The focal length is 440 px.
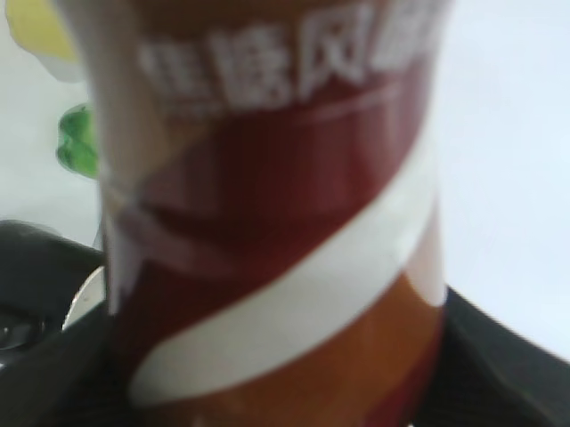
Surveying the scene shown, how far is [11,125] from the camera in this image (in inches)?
13.10

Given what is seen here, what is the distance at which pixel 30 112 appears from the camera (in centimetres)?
33.2

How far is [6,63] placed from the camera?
0.322 m

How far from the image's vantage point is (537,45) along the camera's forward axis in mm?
341

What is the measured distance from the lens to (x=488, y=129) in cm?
36.3

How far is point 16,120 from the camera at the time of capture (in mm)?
333

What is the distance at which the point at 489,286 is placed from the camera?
39.8cm
